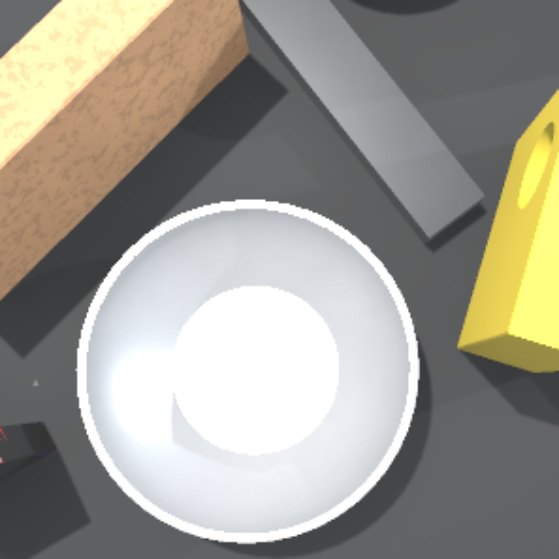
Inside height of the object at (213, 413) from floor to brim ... 2.7cm
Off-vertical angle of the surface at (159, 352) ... 53°
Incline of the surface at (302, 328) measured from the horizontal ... 0°
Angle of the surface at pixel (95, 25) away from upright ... 90°
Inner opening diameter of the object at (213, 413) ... 11.2cm
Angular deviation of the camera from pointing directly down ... 10°
